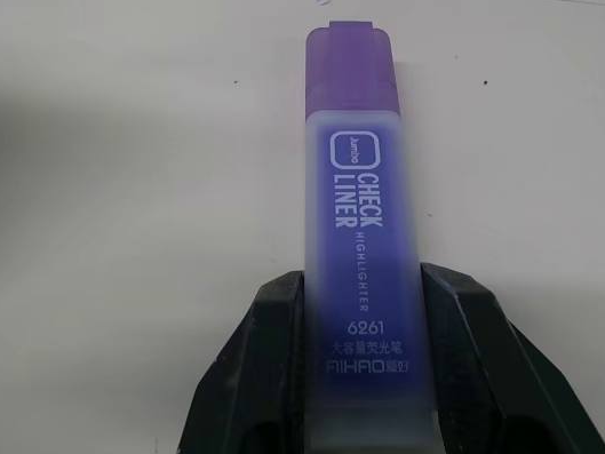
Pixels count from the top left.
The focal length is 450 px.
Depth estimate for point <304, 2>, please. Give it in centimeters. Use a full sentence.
Seen from the camera, point <304, 2> lies at a depth of 17.1 centimeters.

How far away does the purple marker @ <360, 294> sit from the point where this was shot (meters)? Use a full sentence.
Seen from the camera, the purple marker @ <360, 294> lies at a depth of 0.085 meters.

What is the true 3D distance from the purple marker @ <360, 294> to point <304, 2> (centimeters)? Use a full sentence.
distance from the purple marker @ <360, 294> to point <304, 2> is roughly 13.1 centimeters

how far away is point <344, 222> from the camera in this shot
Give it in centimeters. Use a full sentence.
The depth of point <344, 222> is 9.3 centimeters.

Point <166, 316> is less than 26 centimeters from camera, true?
yes

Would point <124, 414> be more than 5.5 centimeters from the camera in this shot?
yes

